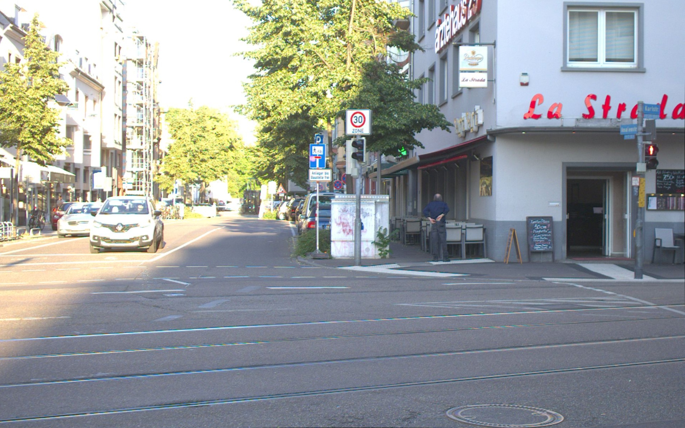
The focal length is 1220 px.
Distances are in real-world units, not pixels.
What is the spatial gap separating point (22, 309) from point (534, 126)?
1683cm

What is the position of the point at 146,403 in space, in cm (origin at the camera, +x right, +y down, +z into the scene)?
(-141, 140, 889)

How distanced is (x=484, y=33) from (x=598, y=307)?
60.8 ft

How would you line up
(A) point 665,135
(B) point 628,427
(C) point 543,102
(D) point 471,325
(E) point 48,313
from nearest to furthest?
(B) point 628,427 → (D) point 471,325 → (E) point 48,313 → (A) point 665,135 → (C) point 543,102

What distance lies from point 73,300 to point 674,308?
28.1ft

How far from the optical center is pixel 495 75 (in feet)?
99.3

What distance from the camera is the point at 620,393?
9.45m

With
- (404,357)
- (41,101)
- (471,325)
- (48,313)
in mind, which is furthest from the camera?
(41,101)

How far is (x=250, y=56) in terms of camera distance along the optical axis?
33.4m

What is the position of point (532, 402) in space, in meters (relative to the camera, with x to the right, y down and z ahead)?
(1.42, 1.41, 9.02)

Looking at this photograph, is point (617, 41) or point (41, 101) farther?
point (41, 101)

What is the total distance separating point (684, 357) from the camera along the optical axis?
1159 cm

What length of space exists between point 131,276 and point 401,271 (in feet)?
21.2

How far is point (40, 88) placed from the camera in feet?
165

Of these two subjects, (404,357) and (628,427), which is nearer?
(628,427)

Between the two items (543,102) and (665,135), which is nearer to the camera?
(665,135)

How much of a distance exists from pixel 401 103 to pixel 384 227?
390 cm

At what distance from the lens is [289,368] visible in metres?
10.8

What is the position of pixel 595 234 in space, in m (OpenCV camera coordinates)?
(7.96, 0.78, 38.16)

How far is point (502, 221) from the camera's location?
31.1 m

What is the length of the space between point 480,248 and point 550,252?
4.67 m

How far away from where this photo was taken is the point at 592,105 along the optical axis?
3009cm

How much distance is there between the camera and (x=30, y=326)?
547 inches
